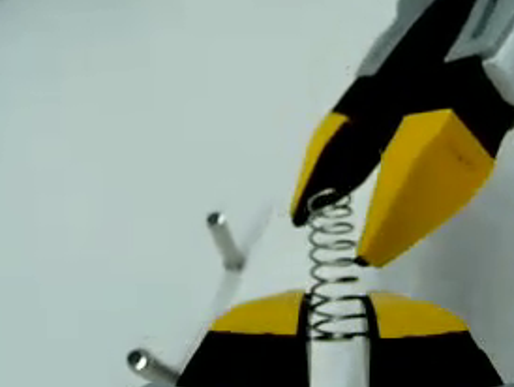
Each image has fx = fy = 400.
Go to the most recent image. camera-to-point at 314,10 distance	51.1 centimeters
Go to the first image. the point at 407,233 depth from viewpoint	11.7 centimeters
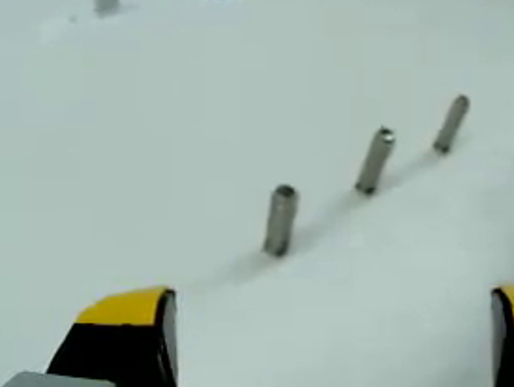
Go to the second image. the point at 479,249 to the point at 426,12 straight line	46.7 centimeters
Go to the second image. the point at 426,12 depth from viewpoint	56.3 centimeters
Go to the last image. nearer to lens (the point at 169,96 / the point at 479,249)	the point at 479,249
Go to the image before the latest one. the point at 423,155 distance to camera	10.7 centimeters
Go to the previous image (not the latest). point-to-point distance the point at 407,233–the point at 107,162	32.7 centimeters
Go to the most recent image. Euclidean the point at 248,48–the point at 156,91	12.6 centimeters
